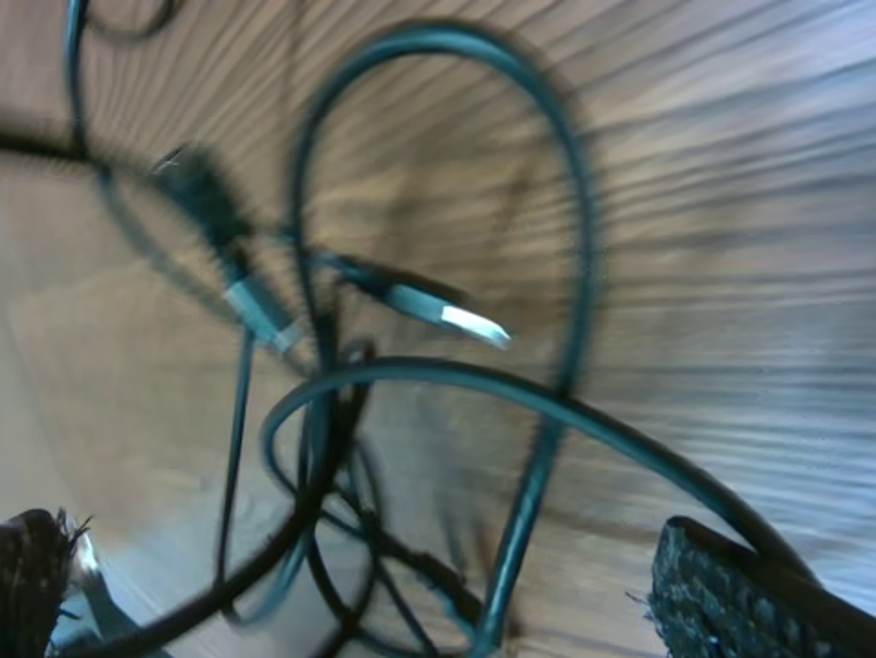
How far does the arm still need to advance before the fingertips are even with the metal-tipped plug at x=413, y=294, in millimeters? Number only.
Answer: 133
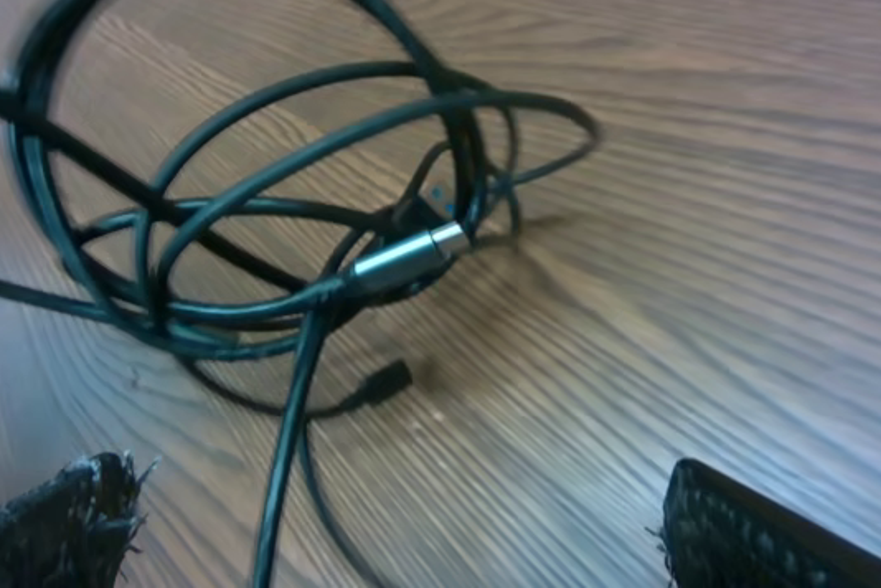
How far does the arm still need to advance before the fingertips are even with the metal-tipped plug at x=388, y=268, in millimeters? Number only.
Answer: 84
